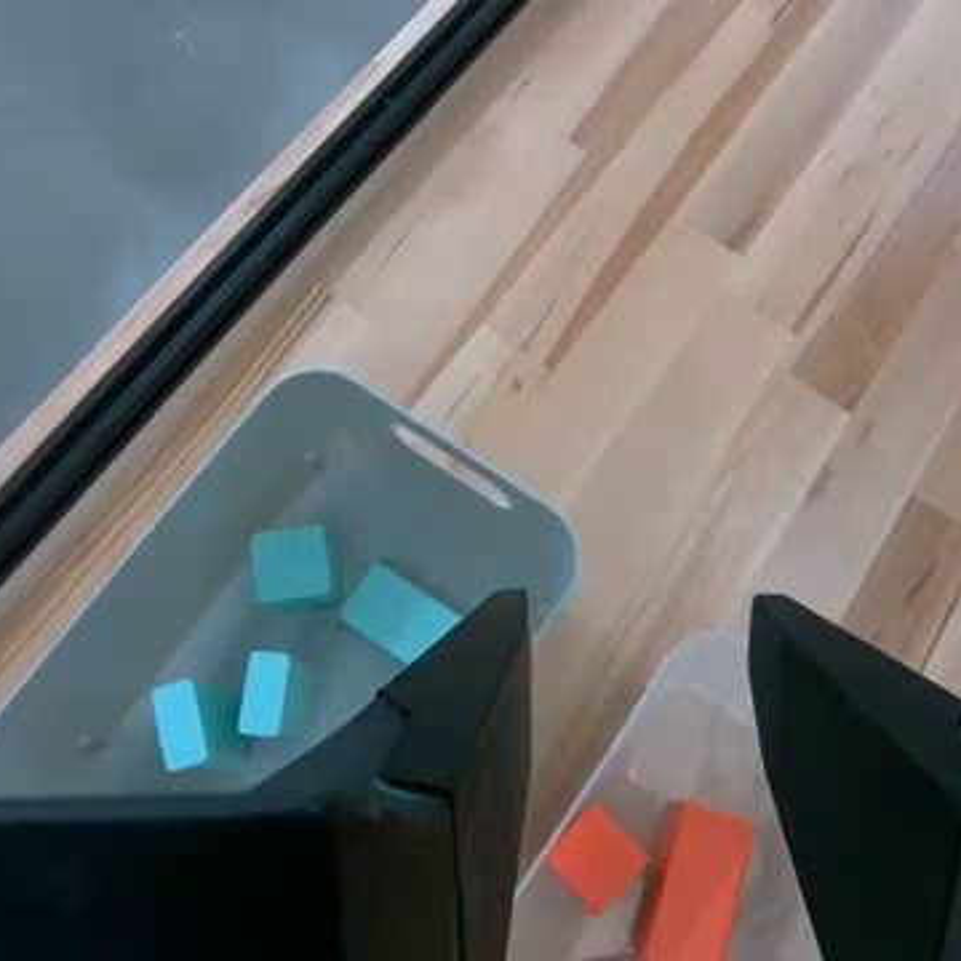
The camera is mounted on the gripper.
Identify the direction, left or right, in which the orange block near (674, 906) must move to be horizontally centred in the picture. Left.
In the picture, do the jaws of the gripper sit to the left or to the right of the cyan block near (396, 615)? Right.
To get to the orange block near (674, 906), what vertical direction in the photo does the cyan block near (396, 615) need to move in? Down.
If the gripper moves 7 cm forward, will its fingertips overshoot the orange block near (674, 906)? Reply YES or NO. NO.
